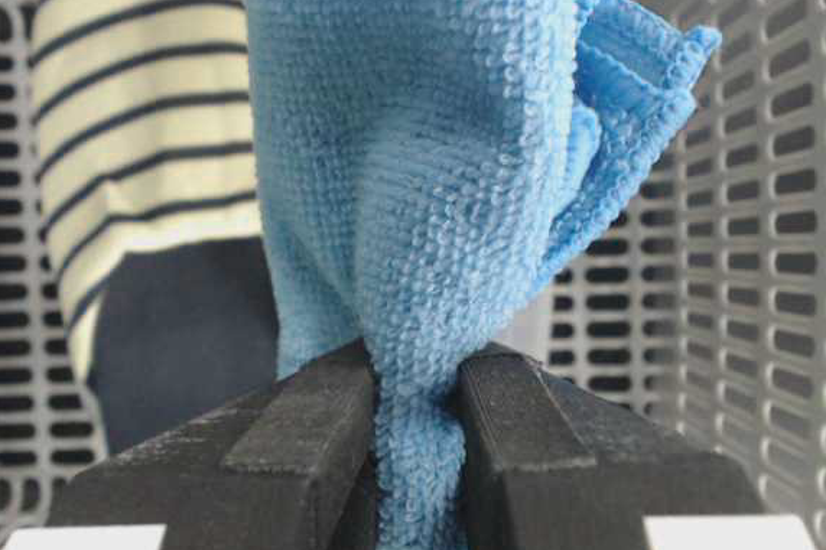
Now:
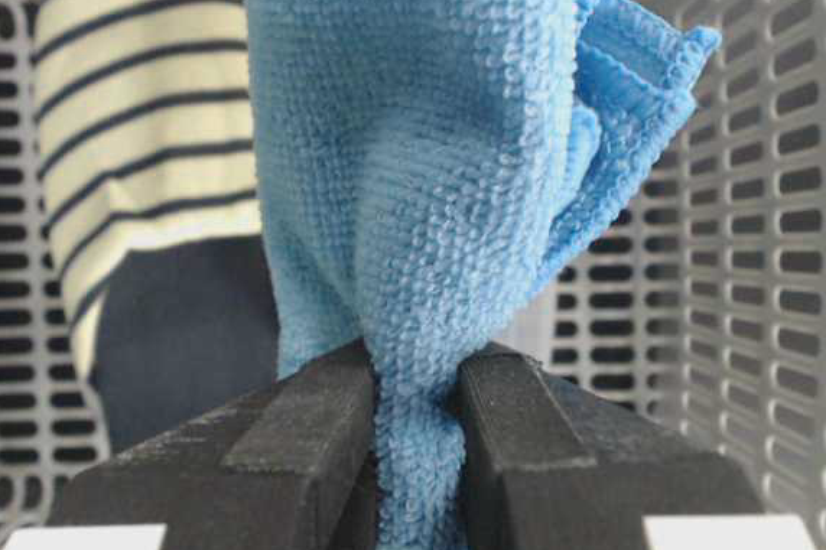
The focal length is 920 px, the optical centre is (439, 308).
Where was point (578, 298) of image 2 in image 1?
[575, 299]
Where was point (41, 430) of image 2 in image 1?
[39, 433]
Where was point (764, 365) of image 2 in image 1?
[760, 367]
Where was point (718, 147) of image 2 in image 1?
[714, 149]
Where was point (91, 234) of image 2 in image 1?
[89, 235]
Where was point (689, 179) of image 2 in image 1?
[685, 181]
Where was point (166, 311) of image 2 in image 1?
[164, 312]
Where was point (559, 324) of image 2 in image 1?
[556, 325]
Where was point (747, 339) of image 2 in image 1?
[743, 341]
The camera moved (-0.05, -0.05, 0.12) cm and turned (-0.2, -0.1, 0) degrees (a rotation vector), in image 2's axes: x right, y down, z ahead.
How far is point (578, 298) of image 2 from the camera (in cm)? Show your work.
In image 1: (575, 299)
Lens distortion: small
Corrected for the turn = (575, 299) rotated by (0.2, 0.1, 0) degrees = (577, 296)
Disparity in y = 296 - 298 = -2 px, too small to triangulate
Depth by eye ~ 46.8 cm
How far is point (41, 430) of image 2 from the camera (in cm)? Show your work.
In image 1: (39, 433)
Lens distortion: small
Corrected for the turn = (39, 433) rotated by (0.2, 0.1, 0) degrees = (41, 430)
Disparity in x = 41 - 41 = 0 px, too small to triangulate
Depth by eye ~ 41.6 cm
